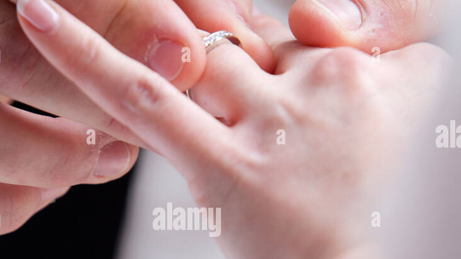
How much distance separates the camera from the wedding ring at (214, 43) in m? Answer: 0.22 meters
Before I go further, how long is the wedding ring at (214, 43) in m? Answer: 0.02 meters
